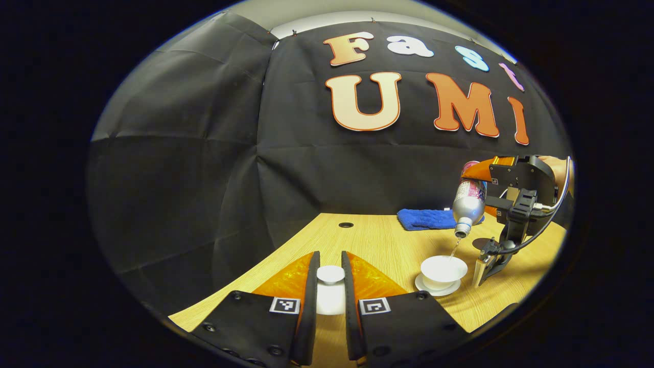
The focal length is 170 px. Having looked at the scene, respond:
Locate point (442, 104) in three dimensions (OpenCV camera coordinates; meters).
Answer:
(0.469, -0.383, 0.459)

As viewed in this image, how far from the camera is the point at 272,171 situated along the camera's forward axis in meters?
0.71

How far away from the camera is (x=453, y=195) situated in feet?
1.85

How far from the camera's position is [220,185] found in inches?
18.80

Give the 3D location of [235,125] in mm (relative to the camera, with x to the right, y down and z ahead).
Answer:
(-353, -268, 518)

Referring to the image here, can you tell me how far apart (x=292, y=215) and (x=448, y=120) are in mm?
855

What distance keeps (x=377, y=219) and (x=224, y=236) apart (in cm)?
62.0

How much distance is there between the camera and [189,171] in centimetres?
34.8

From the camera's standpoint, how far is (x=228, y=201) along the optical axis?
51.2 cm

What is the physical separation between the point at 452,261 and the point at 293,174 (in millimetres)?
667

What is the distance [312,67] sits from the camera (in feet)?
1.97

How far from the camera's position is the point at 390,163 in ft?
2.07

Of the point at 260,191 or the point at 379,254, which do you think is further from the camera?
the point at 260,191

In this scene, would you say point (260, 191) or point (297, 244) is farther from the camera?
point (260, 191)

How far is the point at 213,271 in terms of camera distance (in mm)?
393

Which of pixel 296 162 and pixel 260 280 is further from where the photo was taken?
pixel 296 162

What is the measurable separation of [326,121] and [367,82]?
0.925 feet
